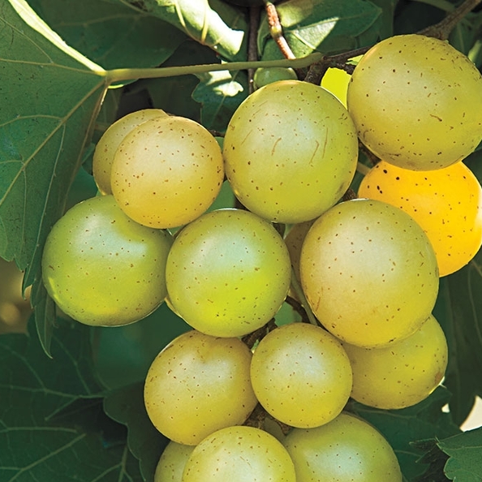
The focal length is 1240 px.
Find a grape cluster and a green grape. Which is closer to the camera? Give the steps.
Grape cluster: at (298, 262), depth ≈ 26.2 cm
Green grape: at (368, 273), depth ≈ 23.3 cm
Compare the depths: 23.3 < 26.2
Closer: green grape
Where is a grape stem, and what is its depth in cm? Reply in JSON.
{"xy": [204, 69], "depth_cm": 26.0}
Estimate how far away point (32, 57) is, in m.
0.264
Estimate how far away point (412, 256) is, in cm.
23.5
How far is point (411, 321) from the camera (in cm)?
23.8
